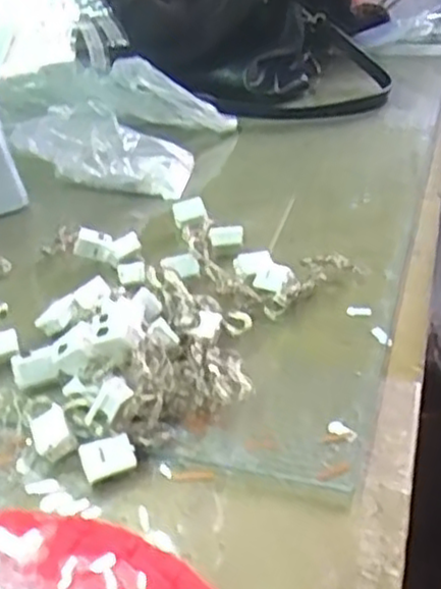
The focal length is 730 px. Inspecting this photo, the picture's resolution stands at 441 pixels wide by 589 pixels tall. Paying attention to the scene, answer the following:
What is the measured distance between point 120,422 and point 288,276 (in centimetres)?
16.9

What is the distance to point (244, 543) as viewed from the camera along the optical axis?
36.9 centimetres

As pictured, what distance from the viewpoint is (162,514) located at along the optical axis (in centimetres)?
39.1

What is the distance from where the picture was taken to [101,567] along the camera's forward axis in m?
0.359

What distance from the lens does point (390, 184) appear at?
0.668 metres

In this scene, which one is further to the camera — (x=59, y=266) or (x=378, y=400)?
(x=59, y=266)

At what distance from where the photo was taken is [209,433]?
0.431 meters

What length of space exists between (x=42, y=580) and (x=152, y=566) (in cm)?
5.1

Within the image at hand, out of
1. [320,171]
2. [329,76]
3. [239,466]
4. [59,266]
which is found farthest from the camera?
[329,76]

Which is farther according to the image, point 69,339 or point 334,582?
point 69,339

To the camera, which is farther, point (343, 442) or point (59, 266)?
point (59, 266)

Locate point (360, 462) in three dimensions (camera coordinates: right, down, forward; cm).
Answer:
(7.7, 9.2, 40.6)

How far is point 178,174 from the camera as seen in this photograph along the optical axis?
70.0 centimetres

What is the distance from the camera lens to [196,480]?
0.408 meters

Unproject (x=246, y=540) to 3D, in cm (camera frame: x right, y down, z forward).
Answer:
(1.3, 12.1, 37.0)

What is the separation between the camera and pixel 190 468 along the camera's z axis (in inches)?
16.28

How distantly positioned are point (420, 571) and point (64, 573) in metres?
0.374

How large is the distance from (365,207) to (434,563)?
1.010 ft

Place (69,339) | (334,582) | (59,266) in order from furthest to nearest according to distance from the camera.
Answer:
(59,266), (69,339), (334,582)

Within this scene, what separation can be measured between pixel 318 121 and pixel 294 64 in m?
0.132

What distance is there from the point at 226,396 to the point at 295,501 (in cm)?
8.0

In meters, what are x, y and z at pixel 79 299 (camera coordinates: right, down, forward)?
(-0.099, 0.003, 0.524)

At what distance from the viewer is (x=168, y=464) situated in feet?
1.367
